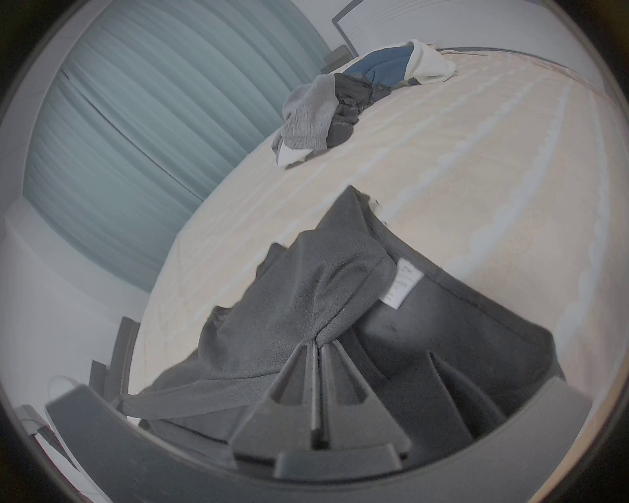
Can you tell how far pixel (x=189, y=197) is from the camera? Approx. 131.0 centimetres.
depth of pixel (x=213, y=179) Approx. 129.9 centimetres.
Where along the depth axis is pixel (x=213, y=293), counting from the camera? Approx. 24.8 centimetres.
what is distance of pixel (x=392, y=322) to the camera Approx. 9.1 centimetres.
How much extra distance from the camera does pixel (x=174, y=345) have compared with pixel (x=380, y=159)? Approx. 6.9 centimetres.
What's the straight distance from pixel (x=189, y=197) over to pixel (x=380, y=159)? Approx. 171.3 centimetres.
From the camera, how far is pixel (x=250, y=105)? Approx. 104.3 centimetres.
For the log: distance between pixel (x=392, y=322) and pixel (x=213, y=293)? Approx. 26.3 centimetres.
